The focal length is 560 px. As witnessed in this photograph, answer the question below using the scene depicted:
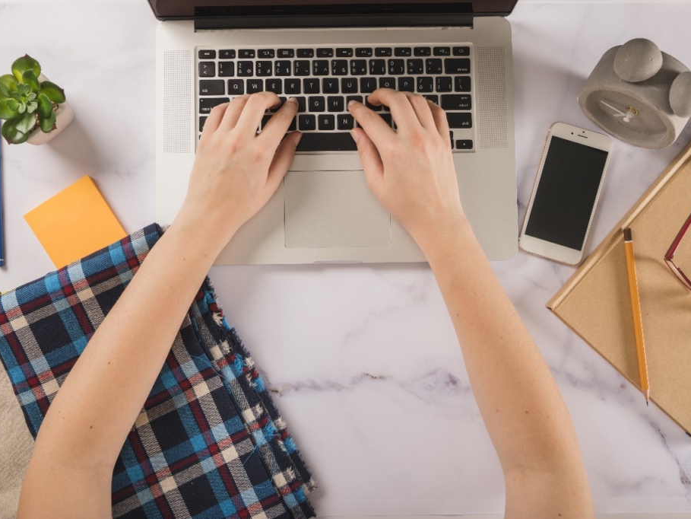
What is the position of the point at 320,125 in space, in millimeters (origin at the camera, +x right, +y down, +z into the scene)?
(-35, -185, 769)

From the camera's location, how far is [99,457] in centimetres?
65

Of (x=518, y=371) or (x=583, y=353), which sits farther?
(x=583, y=353)

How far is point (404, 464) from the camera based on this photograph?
79 centimetres

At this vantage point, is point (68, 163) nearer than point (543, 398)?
No

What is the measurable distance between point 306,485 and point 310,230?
0.35m

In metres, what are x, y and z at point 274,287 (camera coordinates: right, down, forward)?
(-0.10, 0.04, 0.79)

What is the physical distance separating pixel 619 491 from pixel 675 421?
126 millimetres

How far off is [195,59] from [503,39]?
17.0 inches

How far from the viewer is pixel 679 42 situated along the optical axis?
0.82 meters

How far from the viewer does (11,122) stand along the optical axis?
2.33ft

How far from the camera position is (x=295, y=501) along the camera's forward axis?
75cm

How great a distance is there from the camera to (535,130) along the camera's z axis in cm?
82

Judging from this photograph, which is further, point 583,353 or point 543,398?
point 583,353

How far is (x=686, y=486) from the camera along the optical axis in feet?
2.61

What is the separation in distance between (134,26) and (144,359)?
19.2 inches

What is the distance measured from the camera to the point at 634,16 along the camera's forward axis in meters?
0.82

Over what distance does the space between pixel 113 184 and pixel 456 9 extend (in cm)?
54

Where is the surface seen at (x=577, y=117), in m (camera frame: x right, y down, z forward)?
(0.34, -0.21, 0.82)

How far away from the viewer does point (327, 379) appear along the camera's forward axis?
2.59 feet

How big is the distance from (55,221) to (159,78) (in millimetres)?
252
